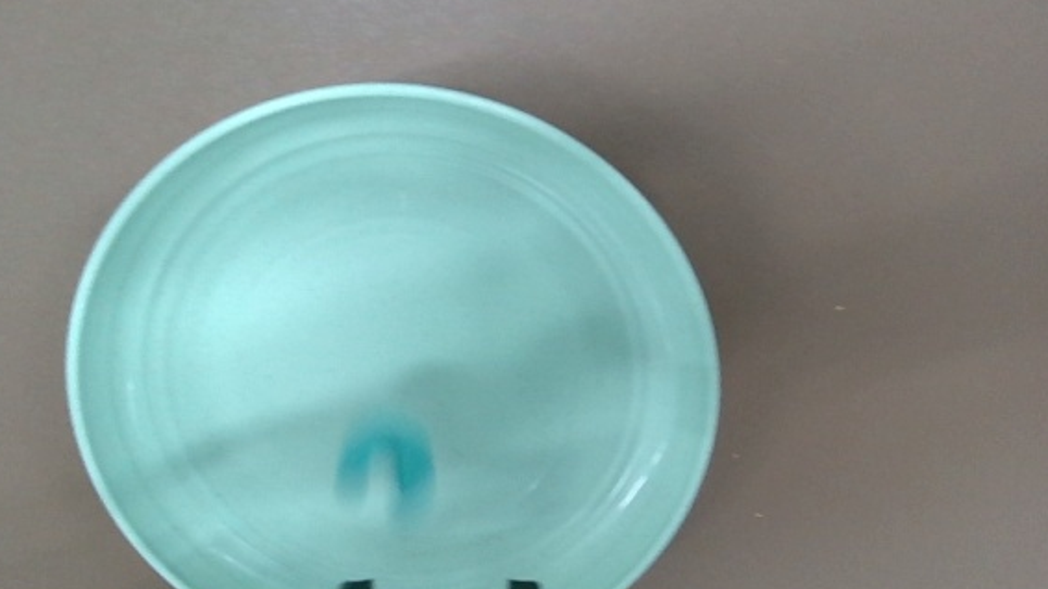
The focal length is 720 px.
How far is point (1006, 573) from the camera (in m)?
0.28
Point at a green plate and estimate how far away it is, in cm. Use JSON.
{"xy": [258, 269], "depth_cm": 22.0}
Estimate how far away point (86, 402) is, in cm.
21.6
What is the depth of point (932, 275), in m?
0.23
